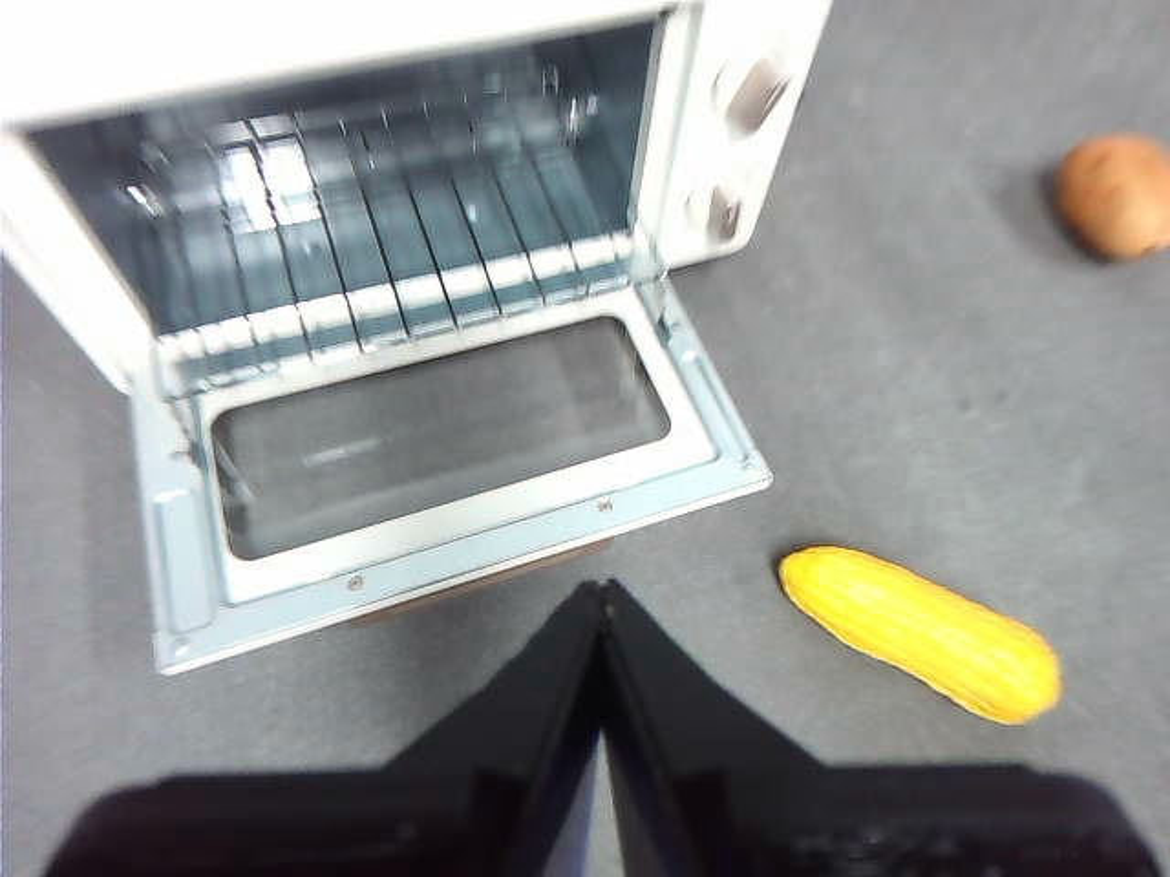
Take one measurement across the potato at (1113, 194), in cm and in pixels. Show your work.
Physical size ≈ 7.5 cm
Endpoints: (1113, 136), (1113, 256)
Size in the image = 256 - 136 = 120 px
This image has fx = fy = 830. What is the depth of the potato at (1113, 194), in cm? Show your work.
Distance from the camera = focal length · physical size / size in the image = 830 · 7.5 / 120 = 51.9 cm
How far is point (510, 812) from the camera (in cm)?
6.7
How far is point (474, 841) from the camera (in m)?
0.06
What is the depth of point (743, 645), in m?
0.42
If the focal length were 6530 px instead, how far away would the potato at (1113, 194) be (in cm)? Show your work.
Distance from the camera = focal length · physical size / size in the image = 6530 · 7.5 / 120 = 408.1 cm
